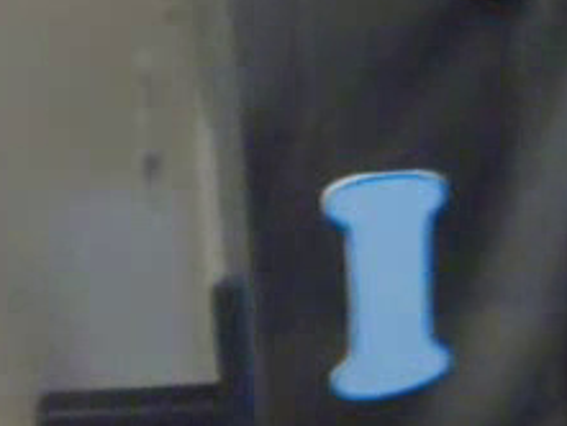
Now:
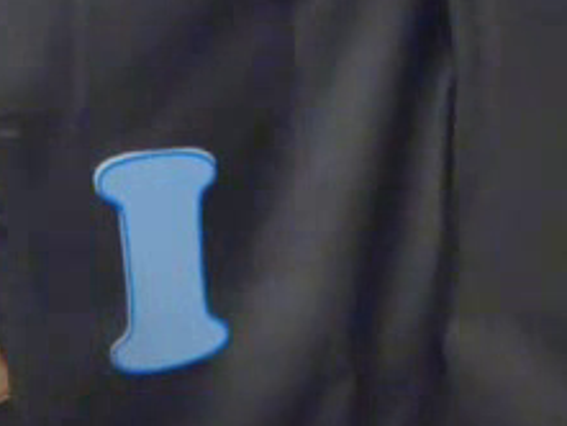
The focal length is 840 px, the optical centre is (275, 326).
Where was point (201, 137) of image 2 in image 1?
[431, 159]
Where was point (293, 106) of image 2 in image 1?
[517, 130]
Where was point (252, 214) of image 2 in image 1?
[478, 239]
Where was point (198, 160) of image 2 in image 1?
[428, 183]
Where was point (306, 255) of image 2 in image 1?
[526, 281]
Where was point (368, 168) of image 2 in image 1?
out of view
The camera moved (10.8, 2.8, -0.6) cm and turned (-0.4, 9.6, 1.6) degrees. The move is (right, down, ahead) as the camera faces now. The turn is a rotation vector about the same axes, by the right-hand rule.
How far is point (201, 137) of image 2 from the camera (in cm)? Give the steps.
Same point in image 1: (431, 159)
Lens distortion: too large to triangulate
Depth ≈ 108.2 cm
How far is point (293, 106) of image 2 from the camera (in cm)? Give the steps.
Same point in image 1: (517, 130)
Lens distortion: too large to triangulate
Depth ≈ 114.7 cm
